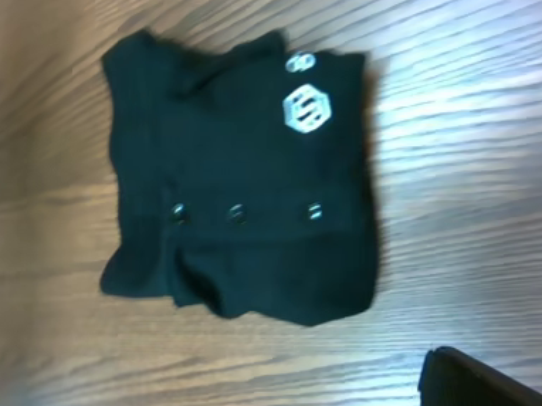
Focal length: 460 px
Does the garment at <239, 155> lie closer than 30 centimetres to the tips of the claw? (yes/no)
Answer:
yes
